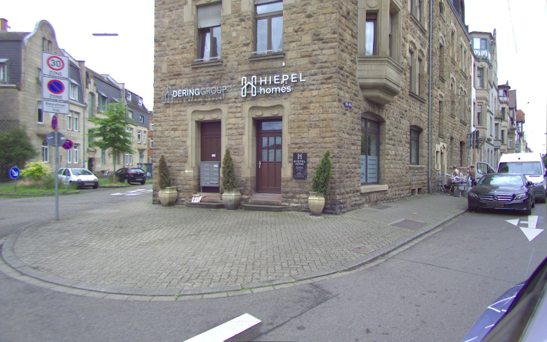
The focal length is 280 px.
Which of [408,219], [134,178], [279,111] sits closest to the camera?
[408,219]

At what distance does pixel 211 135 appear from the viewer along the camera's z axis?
10.7 metres

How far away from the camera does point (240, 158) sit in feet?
32.0

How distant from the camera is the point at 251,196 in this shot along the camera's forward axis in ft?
32.0

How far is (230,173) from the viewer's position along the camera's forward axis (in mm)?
9284

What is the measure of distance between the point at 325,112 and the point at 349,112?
998mm

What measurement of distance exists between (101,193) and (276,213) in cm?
1366

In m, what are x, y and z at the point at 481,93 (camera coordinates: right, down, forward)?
(20.52, -6.98, 27.43)

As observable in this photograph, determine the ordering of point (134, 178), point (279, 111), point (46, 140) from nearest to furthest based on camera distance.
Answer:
point (279, 111) → point (134, 178) → point (46, 140)

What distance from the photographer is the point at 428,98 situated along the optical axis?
15.7 meters

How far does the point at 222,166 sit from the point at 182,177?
2.08 m

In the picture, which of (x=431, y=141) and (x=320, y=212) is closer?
(x=320, y=212)

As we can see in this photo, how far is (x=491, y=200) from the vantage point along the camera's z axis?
10173mm

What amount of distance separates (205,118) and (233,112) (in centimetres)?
118

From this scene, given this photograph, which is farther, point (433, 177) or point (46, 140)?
point (46, 140)

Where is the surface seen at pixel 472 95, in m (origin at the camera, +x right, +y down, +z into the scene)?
(18.32, -6.33, 25.58)

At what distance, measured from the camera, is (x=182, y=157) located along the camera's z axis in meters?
10.5

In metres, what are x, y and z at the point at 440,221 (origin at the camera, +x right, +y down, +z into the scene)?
(4.97, 1.49, 8.25)

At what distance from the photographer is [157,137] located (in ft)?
35.5

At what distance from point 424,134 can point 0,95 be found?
35178 mm

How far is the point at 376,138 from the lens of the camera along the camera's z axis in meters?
11.8

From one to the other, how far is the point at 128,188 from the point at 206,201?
533 inches

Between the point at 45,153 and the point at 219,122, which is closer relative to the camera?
the point at 219,122
